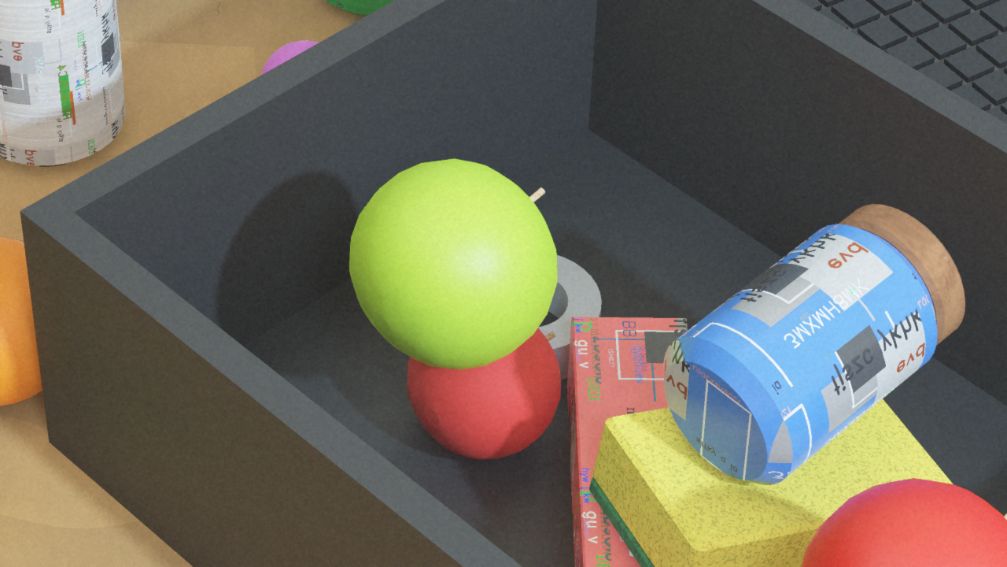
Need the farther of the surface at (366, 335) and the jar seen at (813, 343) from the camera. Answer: The surface at (366, 335) is further away.
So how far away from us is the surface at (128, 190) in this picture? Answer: Maybe 96.8 cm.
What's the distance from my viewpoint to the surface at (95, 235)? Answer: It's about 94.4 cm away.
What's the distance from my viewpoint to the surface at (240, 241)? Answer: It's roughly 103.3 cm from the lens.
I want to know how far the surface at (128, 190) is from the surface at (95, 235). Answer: Approximately 3.1 cm.
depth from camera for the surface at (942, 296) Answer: It's about 92.8 cm away.
